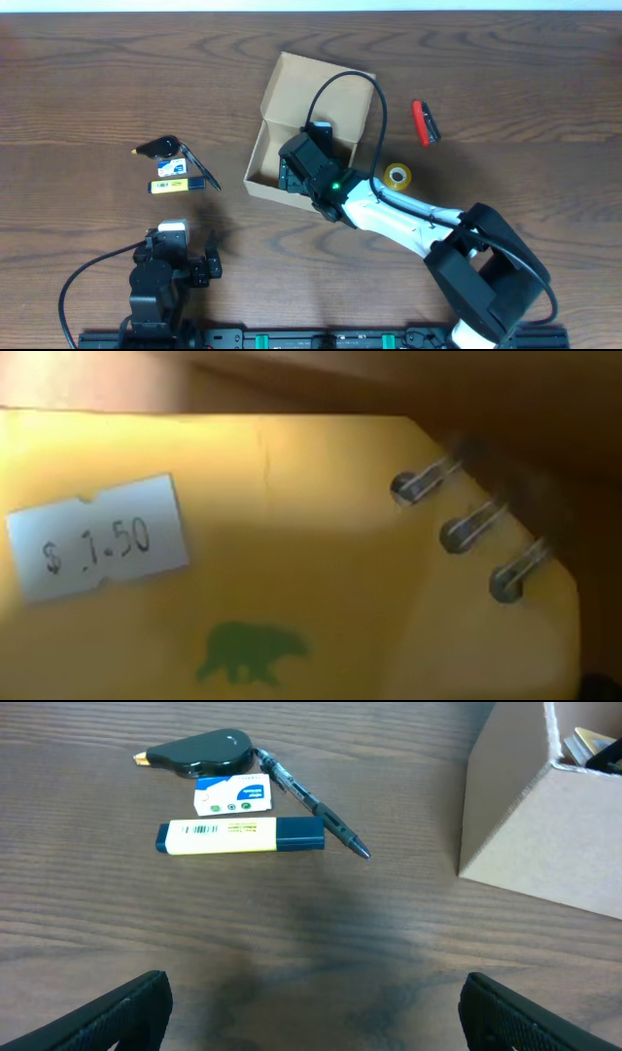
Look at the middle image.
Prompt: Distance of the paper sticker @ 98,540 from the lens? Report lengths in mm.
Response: 86 millimeters

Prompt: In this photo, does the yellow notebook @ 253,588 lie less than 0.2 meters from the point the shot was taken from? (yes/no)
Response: yes

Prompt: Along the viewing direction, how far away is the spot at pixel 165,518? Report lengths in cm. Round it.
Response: 9 centimeters

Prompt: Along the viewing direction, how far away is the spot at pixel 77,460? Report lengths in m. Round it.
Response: 0.09 meters

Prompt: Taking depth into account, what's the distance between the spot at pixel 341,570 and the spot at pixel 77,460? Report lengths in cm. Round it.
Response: 3 centimeters

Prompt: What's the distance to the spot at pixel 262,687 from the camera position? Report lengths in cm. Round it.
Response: 9 centimeters

